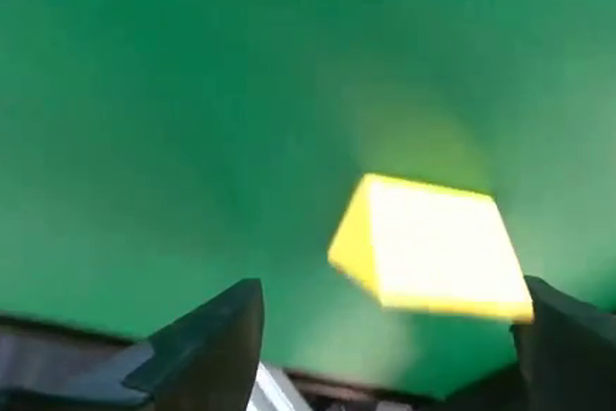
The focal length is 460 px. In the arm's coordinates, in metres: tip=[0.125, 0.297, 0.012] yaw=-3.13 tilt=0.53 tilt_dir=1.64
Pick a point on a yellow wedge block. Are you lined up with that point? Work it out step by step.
Yellow wedge block: pixel (431, 245)
Going straight down, the gripper lands at: (385, 232)
Offset right in the picture ≈ 0.007 m
Offset up in the picture ≈ 0.019 m (as if seen from straight overhead; perspective puts the point's pixel below the landing spot)
Picture right, in the arm's axes = (cos(yaw), sin(yaw)) = (cos(-3.13), sin(-3.13)) = (-1.000, -0.012)
Picture up, in the arm's axes = (-sin(yaw), cos(yaw)) = (0.012, -1.000)
Move = offset right × picture right + offset up × picture up = 0.007 × (-1.000, -0.012) + 0.019 × (0.012, -1.000) = (-0.007, -0.019) m
New position = tip + move = (0.125, 0.297) + (-0.007, -0.019) = (0.118, 0.278) m
Length of the move = √((-0.007)² + (-0.019)²) = 0.02025 m
Lined up (within 0.02 m)? 0.02025 ≥ 0.02, so no
